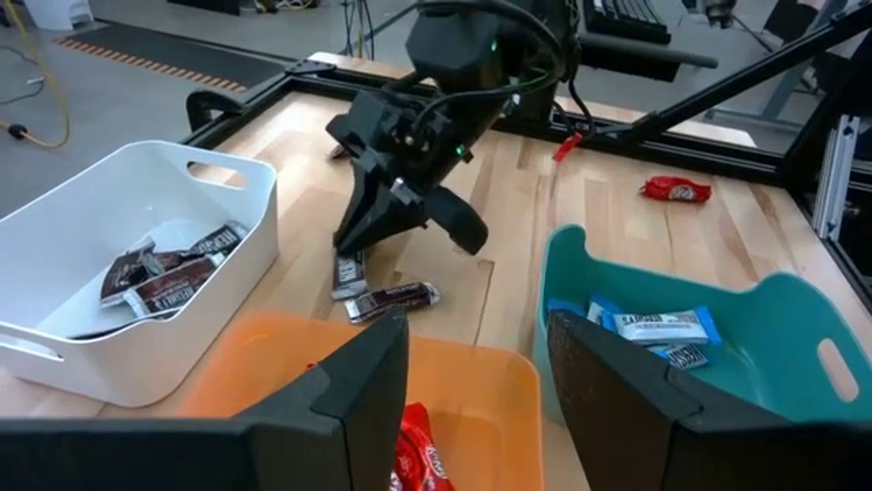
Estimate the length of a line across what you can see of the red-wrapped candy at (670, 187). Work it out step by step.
Real size ≈ 8.6 cm
Opposite edges: (643, 186), (711, 190)
Apparent size = sqrt((711 - 643)^2 + (190 - 186)^2) = 68 px
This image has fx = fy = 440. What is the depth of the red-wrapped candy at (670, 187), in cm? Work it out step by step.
Distance from the camera = focal length * real size / apparent size = 440 * 8.6 / 68 = 55.6 cm
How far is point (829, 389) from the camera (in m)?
0.285
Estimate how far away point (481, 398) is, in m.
0.290
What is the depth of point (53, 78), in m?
2.537
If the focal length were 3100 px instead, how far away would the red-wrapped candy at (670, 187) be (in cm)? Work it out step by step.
Distance from the camera = focal length * real size / apparent size = 3100 * 8.6 / 68 = 392.1 cm
